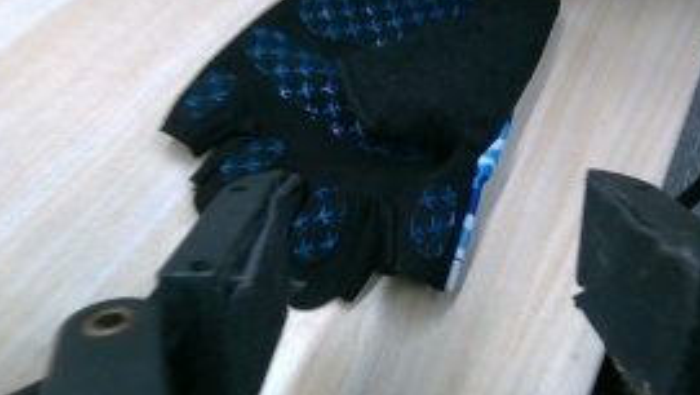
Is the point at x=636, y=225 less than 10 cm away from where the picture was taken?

Yes

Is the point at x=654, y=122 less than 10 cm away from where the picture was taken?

No

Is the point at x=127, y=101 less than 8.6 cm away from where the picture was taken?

No

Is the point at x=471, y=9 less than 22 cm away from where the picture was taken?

Yes

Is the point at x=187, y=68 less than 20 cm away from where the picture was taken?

Yes

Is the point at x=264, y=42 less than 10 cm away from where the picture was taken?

No

